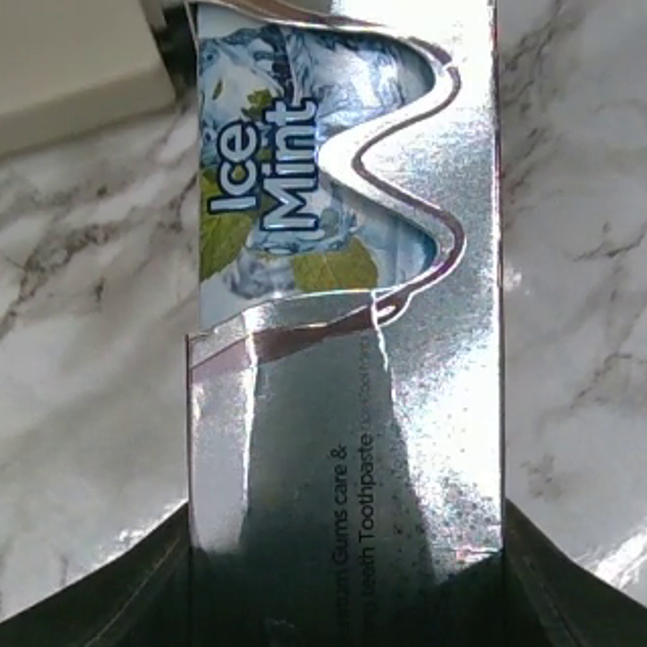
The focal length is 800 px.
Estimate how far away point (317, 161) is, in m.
0.11
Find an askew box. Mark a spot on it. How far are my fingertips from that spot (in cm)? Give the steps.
Where the fingertips would meet: pixel (362, 515), depth ≈ 14.9 cm
Askew box: pixel (347, 384), depth ≈ 11.4 cm
Ahead = object depth − fingertip depth = 11.4 − 14.9 = -3.5 cm
Right of the fingertips ≈ -0.1 cm
Down from the fingertips ≈ -2.3 cm
Distance = √(ahead² + right² + down²) = √((-3.5)² + (-0.1)² + (-2.3)²) = 4.2 cm
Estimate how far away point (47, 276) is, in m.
0.27
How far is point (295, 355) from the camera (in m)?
0.11
